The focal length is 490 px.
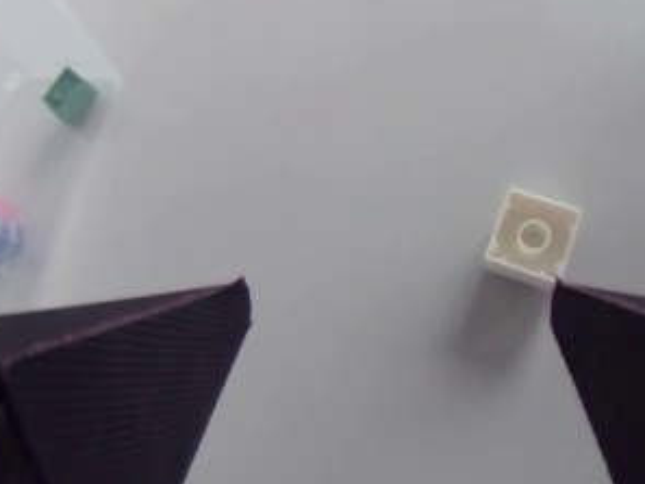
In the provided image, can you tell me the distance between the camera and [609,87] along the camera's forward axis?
0.20 meters

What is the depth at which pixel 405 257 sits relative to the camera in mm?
216

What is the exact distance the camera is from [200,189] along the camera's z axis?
0.26 metres

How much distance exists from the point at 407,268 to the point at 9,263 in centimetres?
27.1

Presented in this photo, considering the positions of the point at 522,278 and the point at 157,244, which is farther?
the point at 157,244

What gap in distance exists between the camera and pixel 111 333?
0.06m

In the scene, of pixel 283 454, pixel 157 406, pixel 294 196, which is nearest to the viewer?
pixel 157 406

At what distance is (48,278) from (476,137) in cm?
26.6

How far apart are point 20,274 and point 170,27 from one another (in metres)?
0.20

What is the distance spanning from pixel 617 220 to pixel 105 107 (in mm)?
315

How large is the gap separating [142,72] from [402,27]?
0.584 ft

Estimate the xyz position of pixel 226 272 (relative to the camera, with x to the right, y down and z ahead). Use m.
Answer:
(-0.047, 0.016, 0.241)

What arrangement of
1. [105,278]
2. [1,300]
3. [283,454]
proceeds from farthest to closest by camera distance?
[1,300] > [105,278] > [283,454]

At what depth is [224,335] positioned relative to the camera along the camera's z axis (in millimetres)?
98

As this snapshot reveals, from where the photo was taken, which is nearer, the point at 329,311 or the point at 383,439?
the point at 383,439

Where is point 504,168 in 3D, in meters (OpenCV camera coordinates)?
(0.083, -0.033, 0.212)

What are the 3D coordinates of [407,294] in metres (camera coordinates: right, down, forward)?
(0.036, 0.023, 0.211)

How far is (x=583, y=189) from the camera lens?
19.7 cm

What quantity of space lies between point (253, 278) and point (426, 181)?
0.10 metres

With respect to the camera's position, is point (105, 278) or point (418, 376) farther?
point (105, 278)

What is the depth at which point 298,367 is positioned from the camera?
21.7 cm

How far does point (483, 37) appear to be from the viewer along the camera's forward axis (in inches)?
9.21

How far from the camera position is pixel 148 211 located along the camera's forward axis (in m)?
0.27
